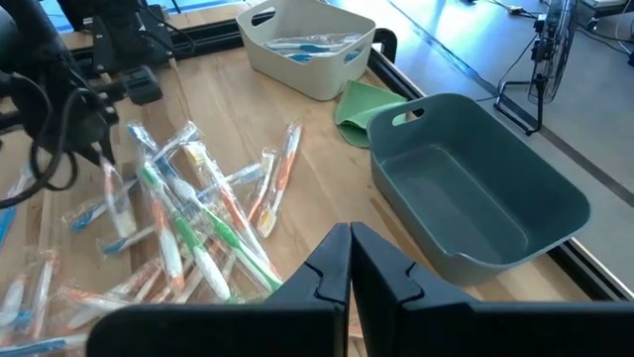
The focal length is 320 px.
point column 369, row 234 compared to point column 424, row 135, nearer: point column 369, row 234
point column 424, row 135 → point column 369, row 234 length (inches): 13.7
point column 83, row 235 camera depth (inches): 13.6
est. distance point column 83, row 235 to point column 372, row 100 (inches): 15.8
closer one (point column 372, row 100, point column 148, row 179): point column 148, row 179
point column 356, row 286 depth estimate (inches): 3.6
